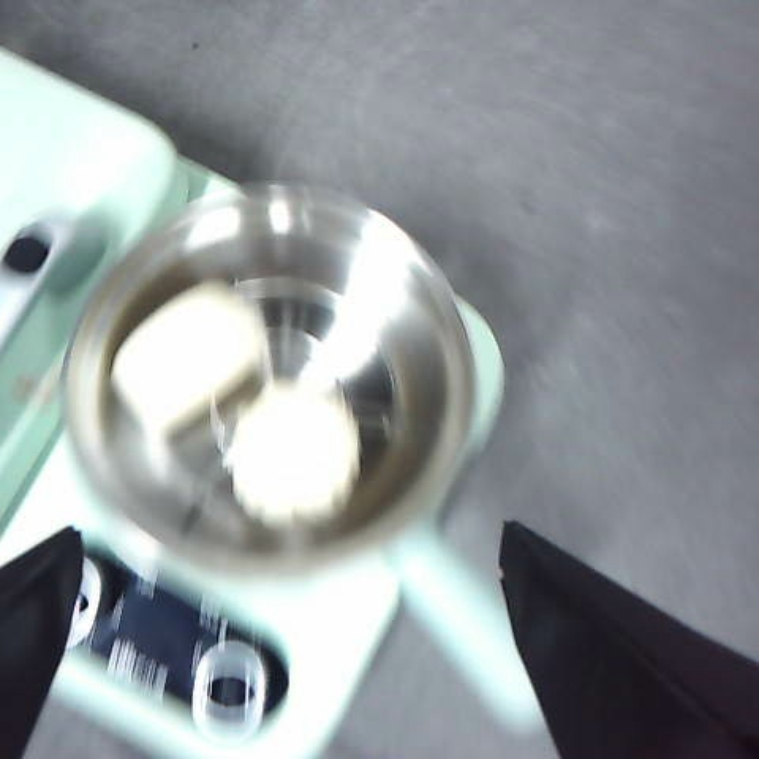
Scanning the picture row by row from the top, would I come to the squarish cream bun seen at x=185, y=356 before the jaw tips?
Yes.
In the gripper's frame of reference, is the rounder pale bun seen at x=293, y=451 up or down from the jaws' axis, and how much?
Down by 59 millimeters.
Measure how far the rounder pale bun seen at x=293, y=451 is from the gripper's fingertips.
163 millimeters.
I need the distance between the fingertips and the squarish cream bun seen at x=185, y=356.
167 millimeters.
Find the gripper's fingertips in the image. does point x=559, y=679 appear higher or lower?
Lower.
